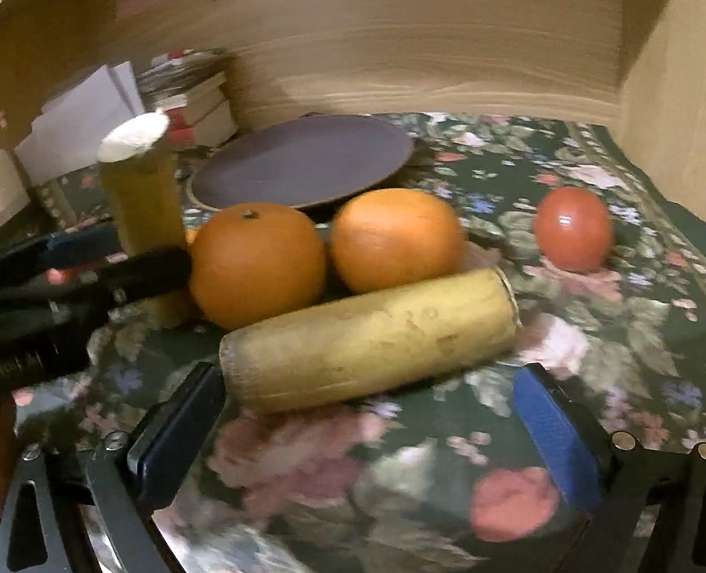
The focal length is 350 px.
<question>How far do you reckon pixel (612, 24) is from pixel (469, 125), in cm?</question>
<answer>23.9</answer>
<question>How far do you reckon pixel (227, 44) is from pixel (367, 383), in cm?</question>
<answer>46.1</answer>
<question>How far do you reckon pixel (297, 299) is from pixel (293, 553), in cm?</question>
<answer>9.8</answer>
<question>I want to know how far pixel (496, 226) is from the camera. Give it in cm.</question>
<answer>20.7</answer>
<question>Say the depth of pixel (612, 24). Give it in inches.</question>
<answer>8.9</answer>
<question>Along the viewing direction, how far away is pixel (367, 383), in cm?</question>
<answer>11.4</answer>
